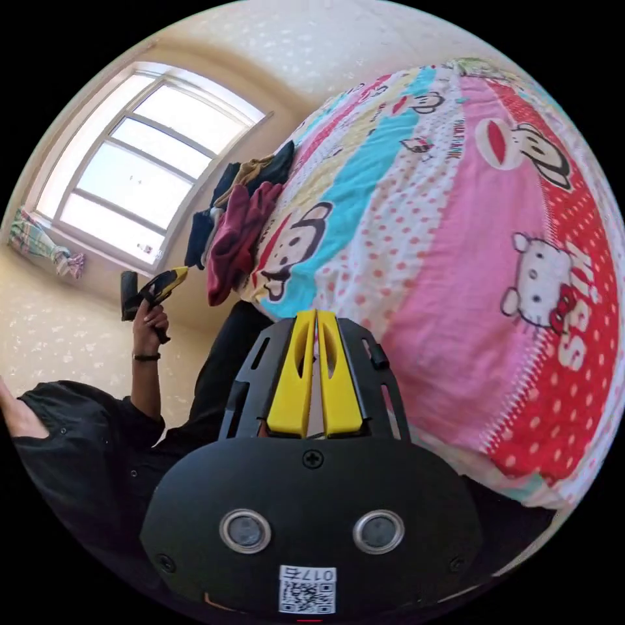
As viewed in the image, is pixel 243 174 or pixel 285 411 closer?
pixel 285 411

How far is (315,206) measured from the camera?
31.5 cm

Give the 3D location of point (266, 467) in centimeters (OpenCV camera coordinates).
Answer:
(-1.3, 4.3, 4.1)

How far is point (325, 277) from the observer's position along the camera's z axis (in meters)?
0.23

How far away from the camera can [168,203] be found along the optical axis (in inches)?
48.21

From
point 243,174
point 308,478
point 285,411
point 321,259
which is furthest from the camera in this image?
point 243,174

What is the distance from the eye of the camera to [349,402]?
6.7 cm

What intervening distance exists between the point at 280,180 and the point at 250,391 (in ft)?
2.48

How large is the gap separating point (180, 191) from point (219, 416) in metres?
2.04

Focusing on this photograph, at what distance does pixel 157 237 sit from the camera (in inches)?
50.06

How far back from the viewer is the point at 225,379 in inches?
13.90

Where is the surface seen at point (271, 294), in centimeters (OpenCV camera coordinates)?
(-7.4, -4.2, 31.9)

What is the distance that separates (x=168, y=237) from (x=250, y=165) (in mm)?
1312

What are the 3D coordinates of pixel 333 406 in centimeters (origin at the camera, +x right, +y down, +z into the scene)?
(0.8, 3.4, 6.5)

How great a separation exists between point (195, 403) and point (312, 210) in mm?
498

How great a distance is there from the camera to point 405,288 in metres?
0.15

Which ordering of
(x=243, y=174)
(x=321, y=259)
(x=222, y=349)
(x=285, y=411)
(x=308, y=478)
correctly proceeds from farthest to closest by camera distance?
(x=243, y=174) → (x=222, y=349) → (x=321, y=259) → (x=285, y=411) → (x=308, y=478)

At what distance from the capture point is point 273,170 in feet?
1.87

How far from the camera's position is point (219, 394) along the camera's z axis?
339 millimetres

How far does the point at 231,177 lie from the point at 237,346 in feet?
2.34

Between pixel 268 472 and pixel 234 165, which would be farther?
pixel 234 165

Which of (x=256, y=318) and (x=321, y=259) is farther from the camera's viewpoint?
(x=256, y=318)

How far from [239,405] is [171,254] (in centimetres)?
190.6
